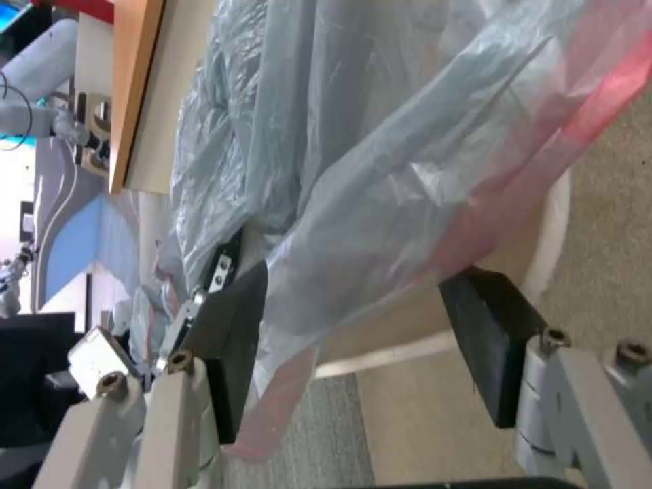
the surface at column 405, row 466 depth value: 57 cm
the surface at column 422, row 460 depth value: 54 cm
the surface at column 440, row 451 depth value: 52 cm
the surface at column 624, row 231 depth value: 36 cm
the surface at column 420, row 399 depth value: 55 cm
the surface at column 147, row 183 depth value: 50 cm
depth at the surface at column 143, row 343: 116 cm
